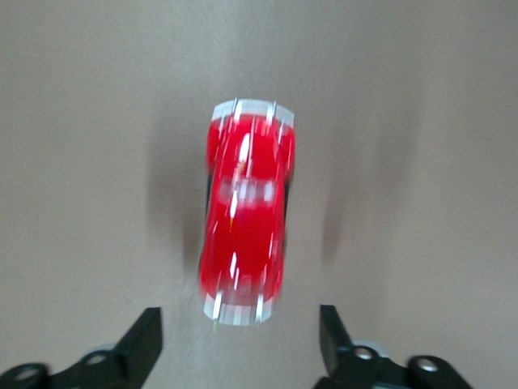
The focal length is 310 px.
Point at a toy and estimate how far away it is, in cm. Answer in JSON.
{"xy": [251, 138], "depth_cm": 12.2}
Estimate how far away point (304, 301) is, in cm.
17.8
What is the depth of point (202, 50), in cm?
15.6
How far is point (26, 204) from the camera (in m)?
0.16
